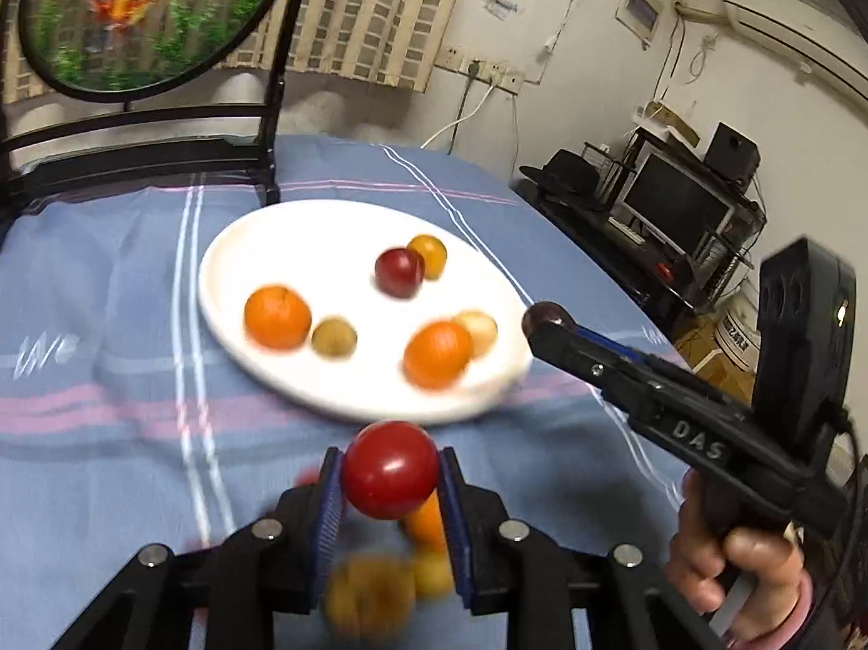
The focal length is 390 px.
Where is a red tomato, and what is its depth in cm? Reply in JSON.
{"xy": [389, 466], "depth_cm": 10.5}
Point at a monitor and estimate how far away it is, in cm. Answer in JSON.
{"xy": [676, 207], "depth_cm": 106.9}
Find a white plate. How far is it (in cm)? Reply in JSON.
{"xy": [239, 256], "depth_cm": 28.1}
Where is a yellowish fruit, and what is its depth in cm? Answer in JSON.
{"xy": [370, 596], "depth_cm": 13.7}
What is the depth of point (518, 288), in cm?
37.9
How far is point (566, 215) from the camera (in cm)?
115.6
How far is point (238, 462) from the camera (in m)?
0.189
